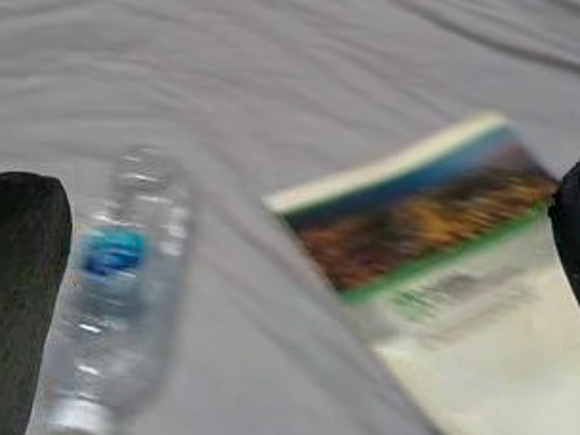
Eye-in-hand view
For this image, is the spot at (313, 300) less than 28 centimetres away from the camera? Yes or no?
No
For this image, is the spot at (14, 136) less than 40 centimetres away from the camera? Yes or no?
No
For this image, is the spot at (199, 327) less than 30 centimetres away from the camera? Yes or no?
No
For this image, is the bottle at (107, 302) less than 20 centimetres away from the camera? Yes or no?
No
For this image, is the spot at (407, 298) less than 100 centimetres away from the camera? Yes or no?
Yes
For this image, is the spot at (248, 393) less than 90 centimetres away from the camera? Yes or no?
Yes
